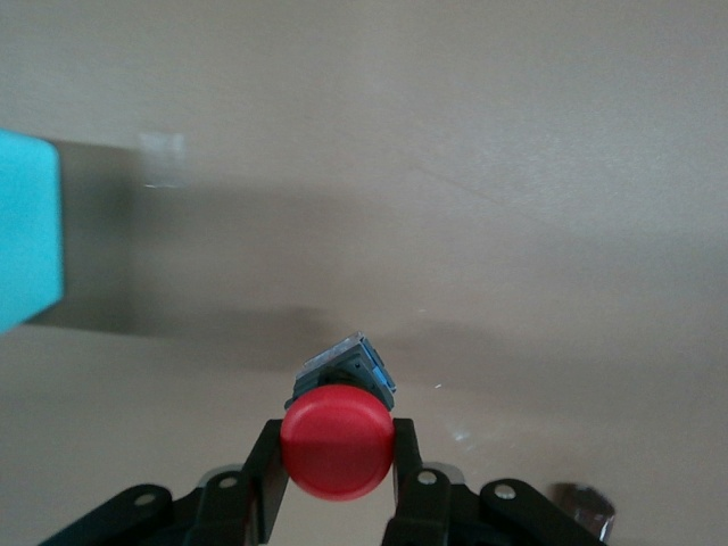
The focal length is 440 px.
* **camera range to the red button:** 14 cm
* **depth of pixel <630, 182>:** 25 cm
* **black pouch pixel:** not in the image
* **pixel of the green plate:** not in this picture
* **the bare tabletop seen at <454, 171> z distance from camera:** 25 cm
